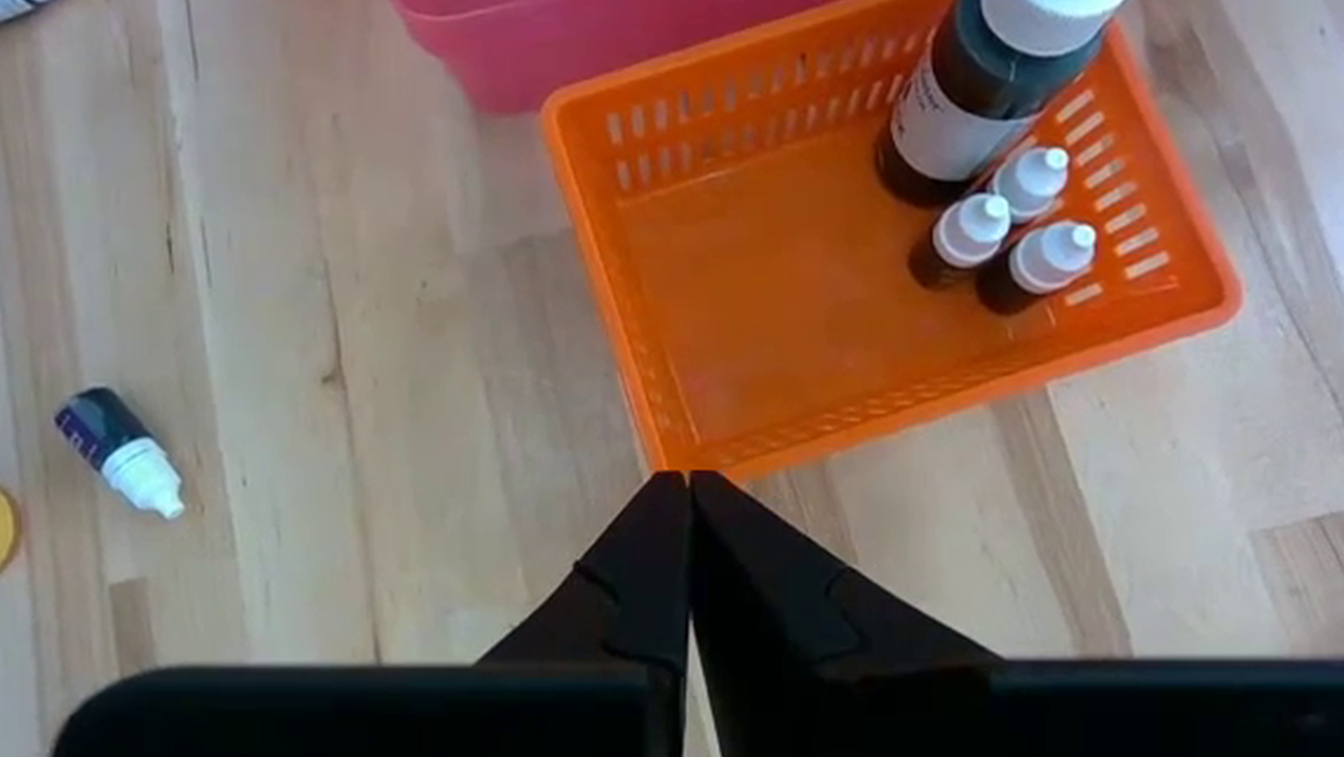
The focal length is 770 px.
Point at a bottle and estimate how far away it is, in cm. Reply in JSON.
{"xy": [1016, 48], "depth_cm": 17.1}
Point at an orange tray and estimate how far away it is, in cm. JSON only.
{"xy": [790, 353], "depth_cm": 24.6}
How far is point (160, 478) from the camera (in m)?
0.240
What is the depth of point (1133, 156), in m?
0.201
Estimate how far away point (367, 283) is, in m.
0.260
